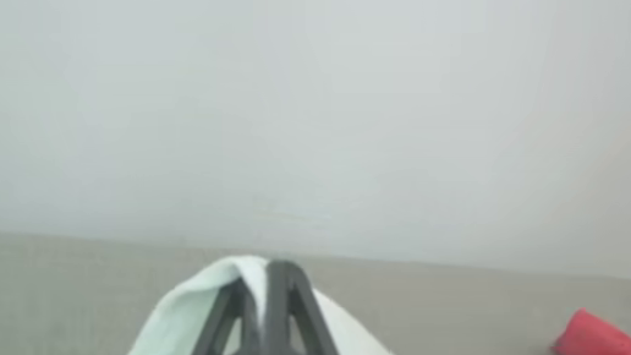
Looking through the camera, the surface at (232,4) is about 52.7 centimeters away.
The z-distance from the camera to the surface at (84,37) is 49.2 centimeters.
The surface at (1,170) lies at a distance from the surface at (84,37) of about 13.8 centimeters.
The estimated depth of the surface at (140,50) from the camera is 51.2 centimeters.
In this photo, of the surface at (1,170) and the surface at (476,112), the more distant one is the surface at (476,112).
